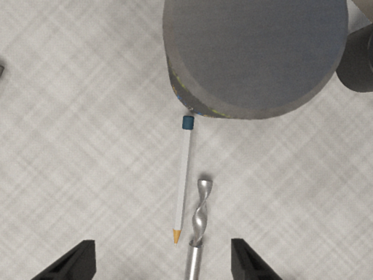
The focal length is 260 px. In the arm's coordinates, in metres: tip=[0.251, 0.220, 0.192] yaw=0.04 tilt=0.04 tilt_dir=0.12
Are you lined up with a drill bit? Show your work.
Drill bit: at (198, 232)
Where the gripper would land: (169, 186)
Error right in the picture: about 0.023 m
Error up in the picture: about -0.036 m
Picture right, in the arm's axes = (cos(yaw), sin(yaw)) = (cos(0.04), sin(0.04)) = (0.999, 0.040)
Picture up, in the arm's axes = (-sin(yaw), cos(yaw)) = (-0.040, 0.999)
Move = error right * picture right + error up * picture up = 0.023 * (0.999, 0.040) + (-0.036) * (-0.040, 0.999) = (0.024, -0.035) m
New position = tip + move = (0.251, 0.220) + (0.024, -0.035) = (0.275, 0.185) m
Length of the move = sqrt(0.024^2 + (-0.035)^2) = 0.042 m
Lined up (within 0.02 m)? 0.042 >= 0.02, so no
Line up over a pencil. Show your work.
Pencil: at (182, 176)
Where the gripper would land: (169, 186)
Error right in the picture: about 0.010 m
Error up in the picture: about 0.010 m
Picture right, in the arm's axes = (cos(yaw), sin(yaw)) = (cos(0.04), sin(0.04)) = (0.999, 0.040)
Picture up, in the arm's axes = (-sin(yaw), cos(yaw)) = (-0.040, 0.999)
Move = error right * picture right + error up * picture up = 0.010 * (0.999, 0.040) + 0.010 * (-0.040, 0.999) = (0.010, 0.010) m
New position = tip + move = (0.251, 0.220) + (0.010, 0.010) = (0.261, 0.230) m
Length of the move = sqrt(0.010^2 + 0.010^2) = 0.014 m
Lined up already (within 0.02 m)? 0.014 < 0.02, so yes
